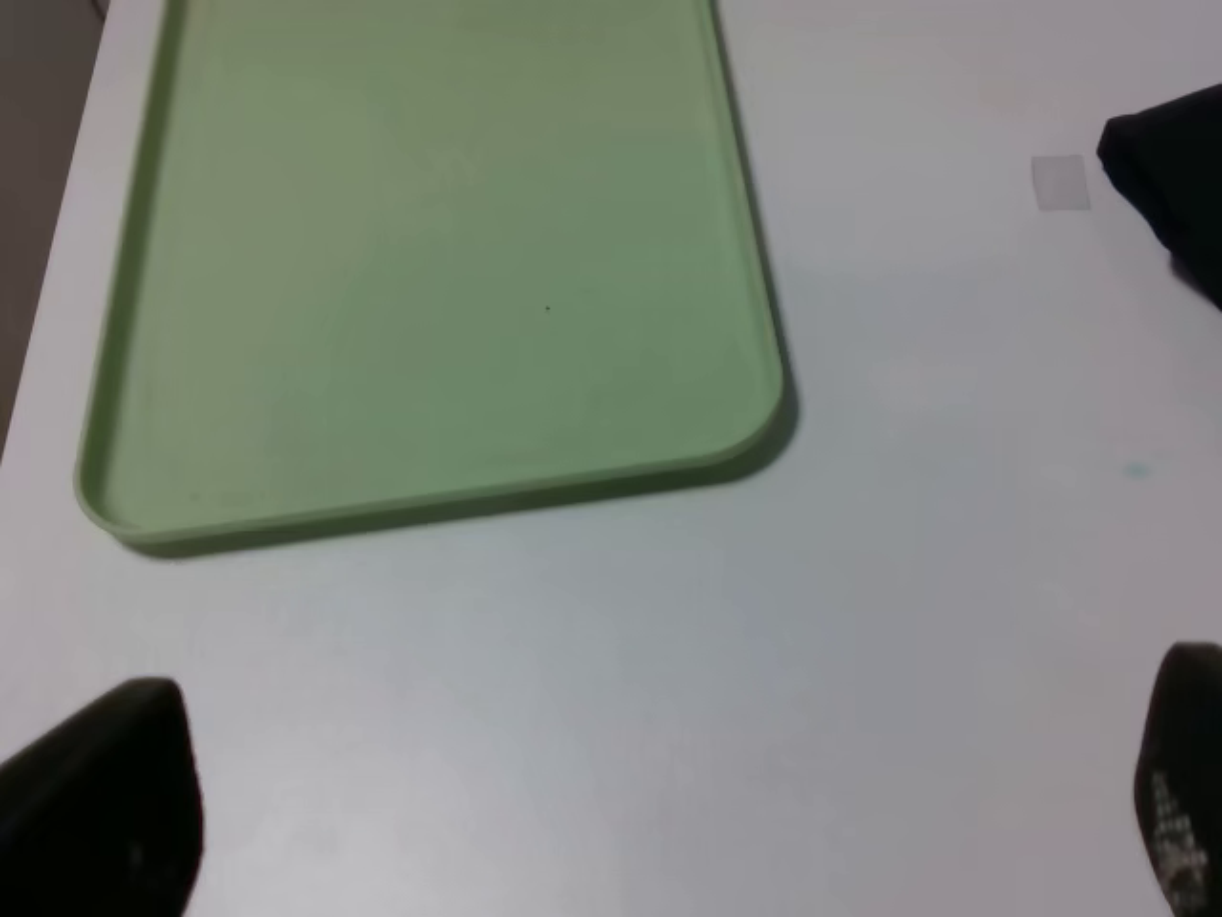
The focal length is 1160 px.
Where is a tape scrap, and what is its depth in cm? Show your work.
Location: (1060, 182)
Endpoints: (1034, 184), (1087, 180)
Span in pixels = sqrt((1087 - 1034)^2 + (184 - 180)^2) = 53 px
Real span ≈ 2.0 cm
Distance = focal length * real span / span in pixels = 1160 * 2.0 / 53 = 43.8 cm
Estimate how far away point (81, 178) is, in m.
0.54
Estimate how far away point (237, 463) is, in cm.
44.2
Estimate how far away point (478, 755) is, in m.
0.37
